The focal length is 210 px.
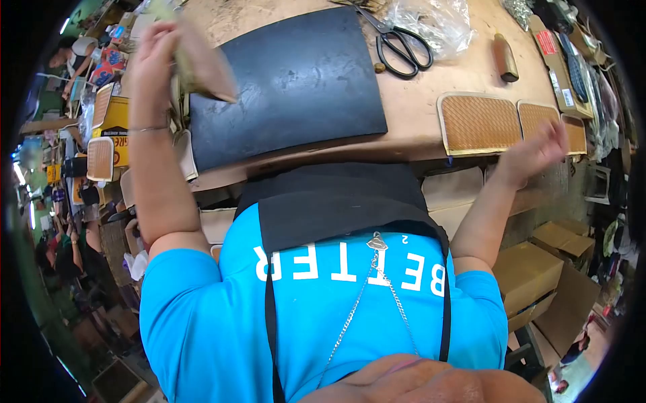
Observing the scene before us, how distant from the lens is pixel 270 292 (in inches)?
6.58

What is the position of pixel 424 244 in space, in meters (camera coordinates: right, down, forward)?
(0.113, 0.055, 0.223)

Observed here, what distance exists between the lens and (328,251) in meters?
0.205

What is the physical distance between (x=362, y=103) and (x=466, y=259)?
351 millimetres

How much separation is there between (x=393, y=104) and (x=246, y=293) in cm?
36.6

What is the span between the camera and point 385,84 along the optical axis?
0.336 metres

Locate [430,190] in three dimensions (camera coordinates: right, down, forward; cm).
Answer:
(29.4, -2.4, 54.9)

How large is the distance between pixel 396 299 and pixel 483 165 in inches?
22.40

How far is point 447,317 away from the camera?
0.536 ft

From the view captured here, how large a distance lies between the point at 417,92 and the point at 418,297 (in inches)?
13.54

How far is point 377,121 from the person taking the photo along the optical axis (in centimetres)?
33.2

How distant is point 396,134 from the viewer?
0.345 m

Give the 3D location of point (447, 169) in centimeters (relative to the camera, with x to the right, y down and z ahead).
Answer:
(35.9, -9.0, 54.8)

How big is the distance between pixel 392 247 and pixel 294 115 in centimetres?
27.7

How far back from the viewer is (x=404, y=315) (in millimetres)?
179

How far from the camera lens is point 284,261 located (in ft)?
0.635

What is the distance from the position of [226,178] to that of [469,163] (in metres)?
0.686

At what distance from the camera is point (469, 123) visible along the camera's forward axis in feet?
1.043
